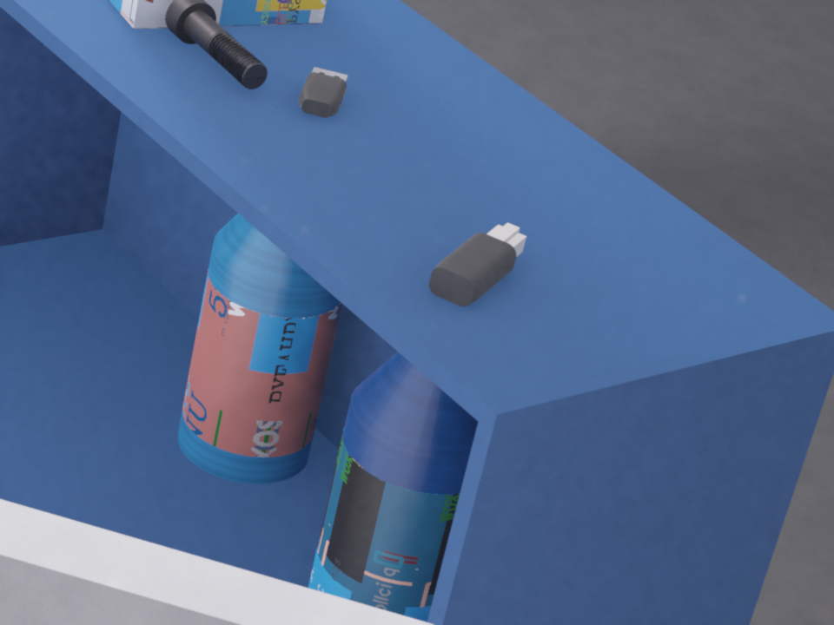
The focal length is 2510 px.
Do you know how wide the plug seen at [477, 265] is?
1.9 centimeters.

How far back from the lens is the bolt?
100.2 centimeters.

